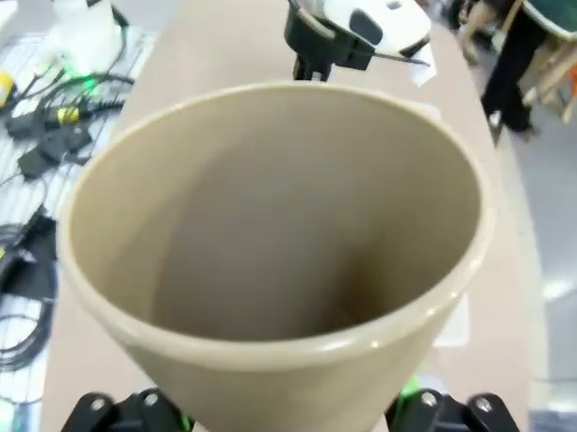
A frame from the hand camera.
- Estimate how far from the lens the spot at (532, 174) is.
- 179.7 cm
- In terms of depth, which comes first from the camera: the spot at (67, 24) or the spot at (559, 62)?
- the spot at (67, 24)
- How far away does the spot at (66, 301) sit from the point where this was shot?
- 34.4 cm
